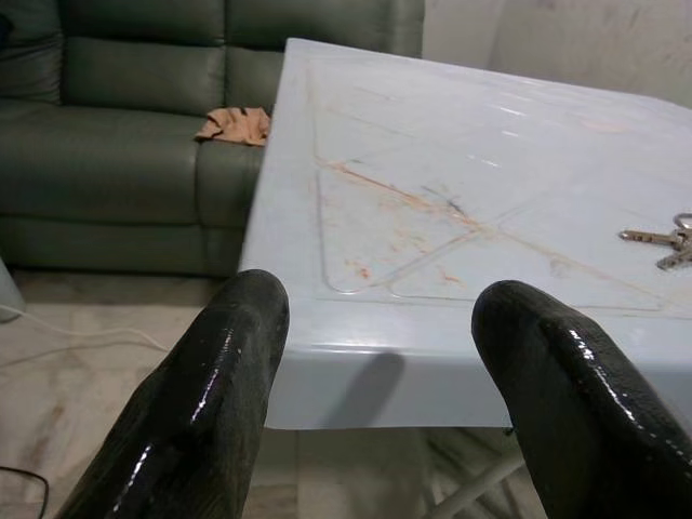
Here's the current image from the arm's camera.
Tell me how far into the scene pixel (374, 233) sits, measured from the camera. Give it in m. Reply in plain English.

Measured from the camera, pixel (374, 233) is 0.225 m away.

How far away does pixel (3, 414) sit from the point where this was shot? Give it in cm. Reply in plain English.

Pixel (3, 414) has a depth from the camera of 86.0 cm.

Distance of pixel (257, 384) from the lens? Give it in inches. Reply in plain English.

Pixel (257, 384) lies at roughly 3.0 in from the camera.

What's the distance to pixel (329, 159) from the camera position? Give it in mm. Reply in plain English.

The distance between the lens and pixel (329, 159) is 304 mm.

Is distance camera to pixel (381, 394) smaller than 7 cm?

no

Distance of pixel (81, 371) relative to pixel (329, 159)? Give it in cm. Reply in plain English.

The actual distance between pixel (329, 159) and pixel (81, 371) is close to 92.6 cm.

